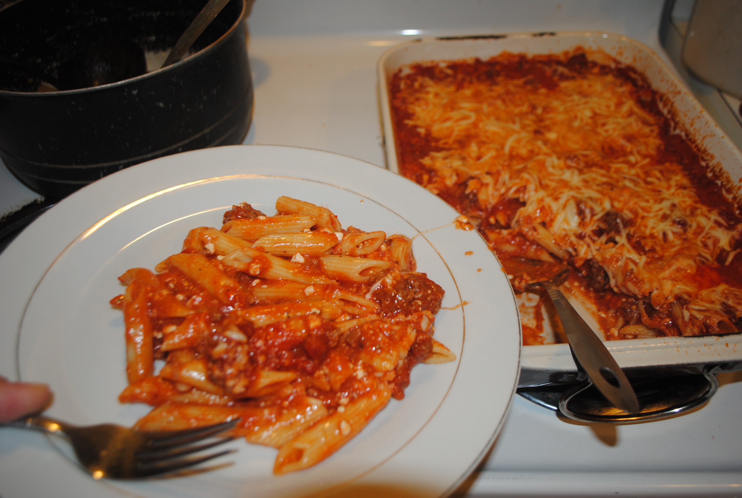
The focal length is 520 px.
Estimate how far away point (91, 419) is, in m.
0.252
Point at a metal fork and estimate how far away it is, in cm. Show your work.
Position in the image: (131, 446)
Edge pixels: (4, 424), (227, 453)
Span in pixels = √((227 - 4)² + (453 - 424)²) = 225 px
Real span ≈ 10.1 cm
Distance = focal length · real span / span in pixels = 520 · 10.1 / 225 = 23.3 cm
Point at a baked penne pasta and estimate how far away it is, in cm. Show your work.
Position in the image: (280, 331)
Edge pixels: (128, 346), (437, 310)
Span in pixels = √((437 - 128)² + (346 - 310)²) = 311 px
Real span ≈ 16.4 cm
Distance = focal length · real span / span in pixels = 520 · 16.4 / 311 = 27.4 cm
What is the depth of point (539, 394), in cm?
34.8
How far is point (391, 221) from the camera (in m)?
0.345
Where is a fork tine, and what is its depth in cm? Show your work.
Position in the image: (174, 465)
Edge pixels: (134, 472), (233, 450)
Span in pixels = √((233 - 134)² + (472 - 450)²) = 101 px
Real span ≈ 4.5 cm
Distance = focal length · real span / span in pixels = 520 · 4.5 / 101 = 23.2 cm
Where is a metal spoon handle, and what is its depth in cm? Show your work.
Position in the image: (592, 353)
Edge pixels: (545, 282), (634, 413)
Span in pixels = √((634 - 545)² + (413 - 282)²) = 158 px
Real span ≈ 9.1 cm
Distance = focal length · real span / span in pixels = 520 · 9.1 / 158 = 29.9 cm
